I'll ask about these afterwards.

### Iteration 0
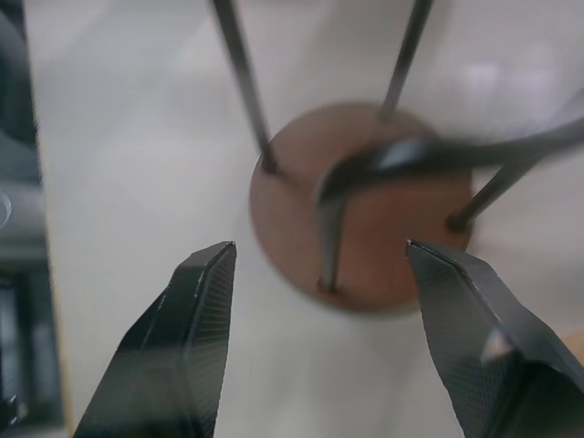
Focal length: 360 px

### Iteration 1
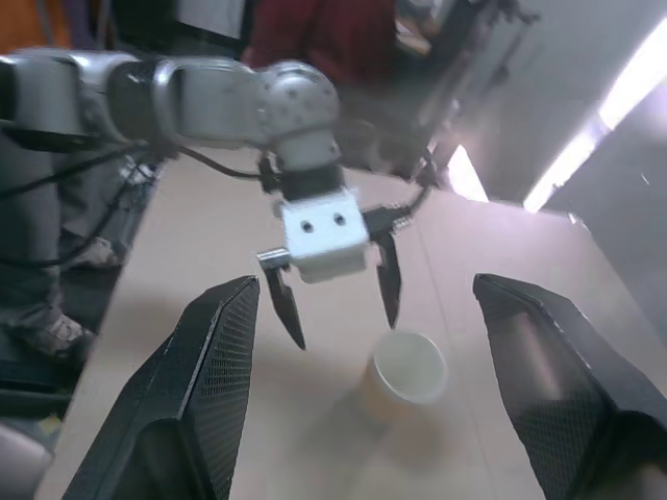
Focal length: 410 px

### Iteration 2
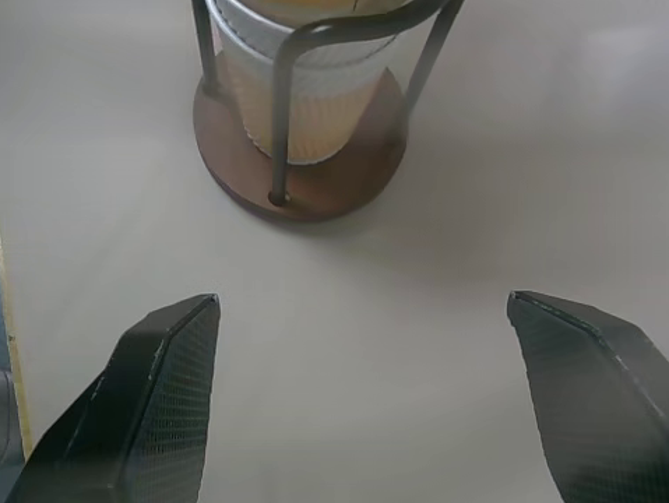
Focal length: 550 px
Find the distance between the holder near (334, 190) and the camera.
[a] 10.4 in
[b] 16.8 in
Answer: a
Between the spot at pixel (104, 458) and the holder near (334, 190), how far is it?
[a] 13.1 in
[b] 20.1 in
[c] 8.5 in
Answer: c
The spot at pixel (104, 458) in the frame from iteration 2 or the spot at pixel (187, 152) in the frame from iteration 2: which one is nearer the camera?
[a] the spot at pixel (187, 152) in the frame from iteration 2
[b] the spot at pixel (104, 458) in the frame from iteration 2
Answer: b
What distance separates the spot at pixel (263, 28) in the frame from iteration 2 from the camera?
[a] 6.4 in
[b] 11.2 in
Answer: a
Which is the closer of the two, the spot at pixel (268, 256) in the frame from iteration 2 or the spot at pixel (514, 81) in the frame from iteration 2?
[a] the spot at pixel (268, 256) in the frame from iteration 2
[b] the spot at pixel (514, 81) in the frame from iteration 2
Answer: a
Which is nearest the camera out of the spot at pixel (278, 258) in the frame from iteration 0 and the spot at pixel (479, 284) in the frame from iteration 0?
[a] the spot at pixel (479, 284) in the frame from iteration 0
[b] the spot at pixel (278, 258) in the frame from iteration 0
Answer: a
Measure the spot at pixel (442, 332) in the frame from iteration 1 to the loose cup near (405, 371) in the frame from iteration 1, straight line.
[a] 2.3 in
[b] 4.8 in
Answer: b
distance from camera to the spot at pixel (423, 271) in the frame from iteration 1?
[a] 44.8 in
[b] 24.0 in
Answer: b
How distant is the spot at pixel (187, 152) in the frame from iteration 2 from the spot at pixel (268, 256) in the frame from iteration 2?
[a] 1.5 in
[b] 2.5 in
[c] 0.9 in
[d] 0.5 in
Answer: b
